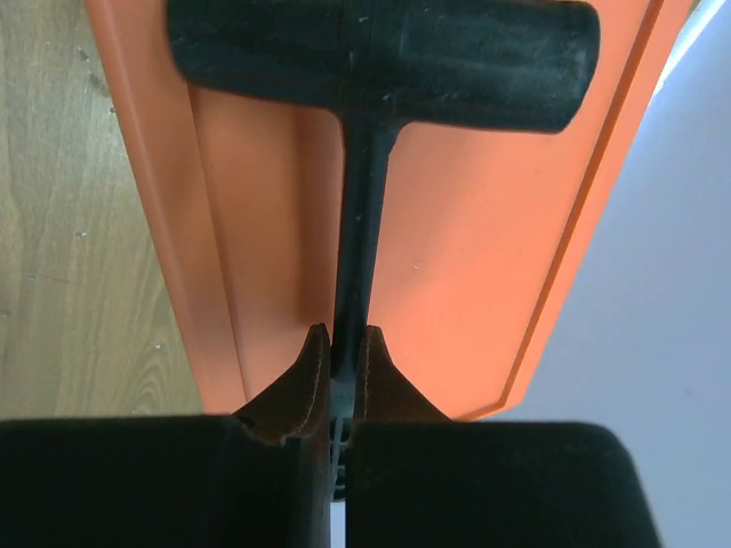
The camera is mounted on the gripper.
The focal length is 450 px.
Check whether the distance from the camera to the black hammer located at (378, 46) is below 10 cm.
Yes.
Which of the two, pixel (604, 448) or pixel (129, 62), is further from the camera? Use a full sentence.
For pixel (604, 448) versus pixel (129, 62), the deeper object is pixel (129, 62).
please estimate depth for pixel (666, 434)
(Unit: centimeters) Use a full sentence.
The camera sees pixel (666, 434) at a depth of 33.6 cm.
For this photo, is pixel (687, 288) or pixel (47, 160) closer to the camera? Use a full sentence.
From the camera's viewpoint, the closer of pixel (687, 288) and pixel (47, 160) is pixel (47, 160).
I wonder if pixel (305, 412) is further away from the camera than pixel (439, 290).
No.
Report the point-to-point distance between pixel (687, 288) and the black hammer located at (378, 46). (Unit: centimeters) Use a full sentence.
The 3D distance between pixel (687, 288) and the black hammer located at (378, 46) comes to 35.2 cm.
